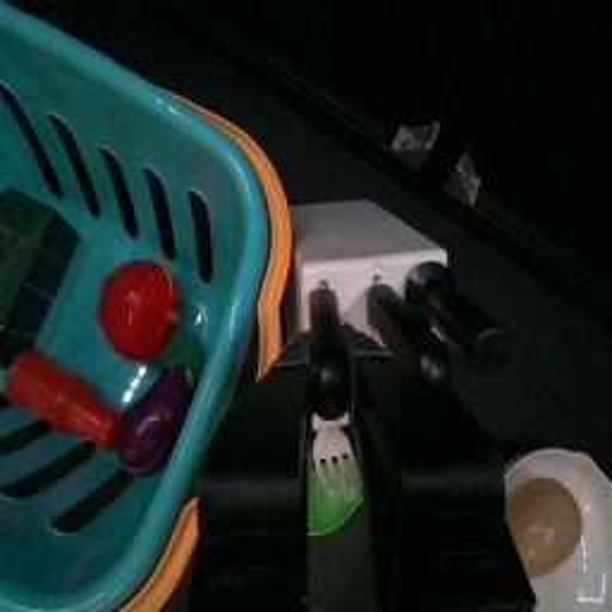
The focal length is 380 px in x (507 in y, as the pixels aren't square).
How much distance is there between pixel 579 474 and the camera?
1.061 feet
